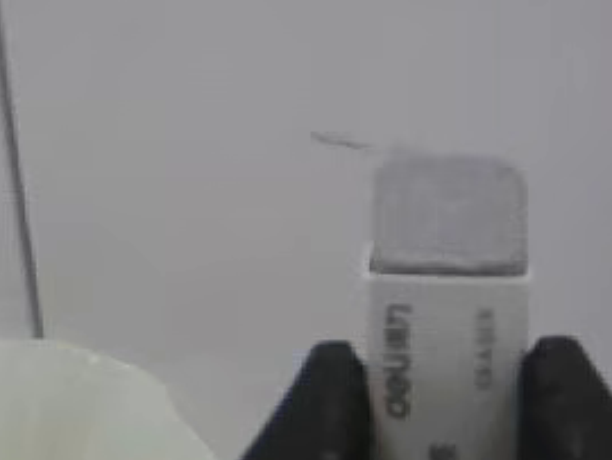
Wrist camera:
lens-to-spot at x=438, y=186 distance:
109 mm.
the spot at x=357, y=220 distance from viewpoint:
380 mm.
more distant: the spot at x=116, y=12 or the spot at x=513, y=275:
The spot at x=116, y=12.
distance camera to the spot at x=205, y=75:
380 mm.
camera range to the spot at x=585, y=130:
330 mm.
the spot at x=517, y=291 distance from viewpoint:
103 mm.
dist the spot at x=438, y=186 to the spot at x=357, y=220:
271 mm.
